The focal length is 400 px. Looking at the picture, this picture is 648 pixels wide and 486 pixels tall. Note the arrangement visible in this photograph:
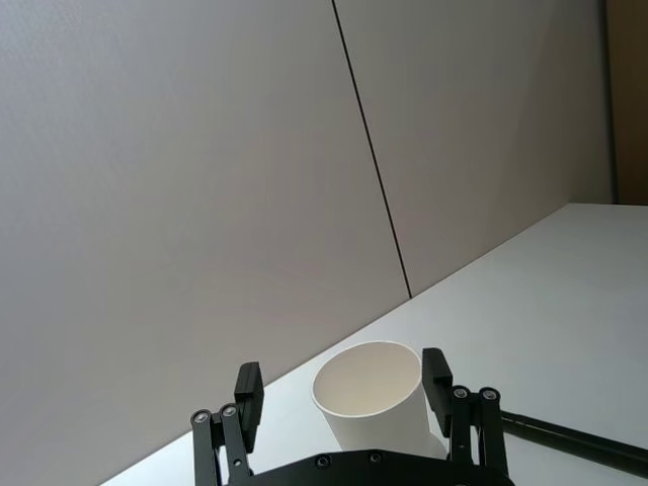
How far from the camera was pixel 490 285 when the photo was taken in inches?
23.14

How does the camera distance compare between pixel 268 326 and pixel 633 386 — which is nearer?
pixel 633 386

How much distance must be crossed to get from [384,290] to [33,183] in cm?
44.6

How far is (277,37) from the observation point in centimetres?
47.3

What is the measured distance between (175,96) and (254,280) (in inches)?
9.05

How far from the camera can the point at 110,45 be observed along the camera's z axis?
1.287 ft

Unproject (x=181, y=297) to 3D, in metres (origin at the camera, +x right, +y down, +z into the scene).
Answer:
(-0.166, 0.069, 0.459)

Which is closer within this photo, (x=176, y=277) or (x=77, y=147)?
(x=77, y=147)

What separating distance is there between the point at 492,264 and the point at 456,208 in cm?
10.8

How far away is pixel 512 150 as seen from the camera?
26.99 inches

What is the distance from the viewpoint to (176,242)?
448 millimetres

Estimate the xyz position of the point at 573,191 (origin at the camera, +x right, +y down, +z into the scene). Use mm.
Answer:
(491, -90, 783)

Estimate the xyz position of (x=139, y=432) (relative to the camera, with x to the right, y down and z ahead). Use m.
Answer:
(-0.214, 0.224, 0.453)

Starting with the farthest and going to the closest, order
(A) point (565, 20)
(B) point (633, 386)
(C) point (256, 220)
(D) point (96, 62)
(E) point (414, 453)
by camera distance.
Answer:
(A) point (565, 20), (C) point (256, 220), (D) point (96, 62), (B) point (633, 386), (E) point (414, 453)

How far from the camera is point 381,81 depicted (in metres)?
0.547

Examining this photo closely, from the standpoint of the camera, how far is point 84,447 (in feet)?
1.401

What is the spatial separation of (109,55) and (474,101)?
510 millimetres

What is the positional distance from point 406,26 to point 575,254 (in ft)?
1.379

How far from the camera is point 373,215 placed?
1.871 feet

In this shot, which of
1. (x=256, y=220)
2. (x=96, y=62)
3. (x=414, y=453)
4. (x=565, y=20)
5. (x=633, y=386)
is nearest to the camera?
(x=414, y=453)

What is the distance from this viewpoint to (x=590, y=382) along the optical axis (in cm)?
37.5

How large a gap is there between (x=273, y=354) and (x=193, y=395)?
0.108 meters
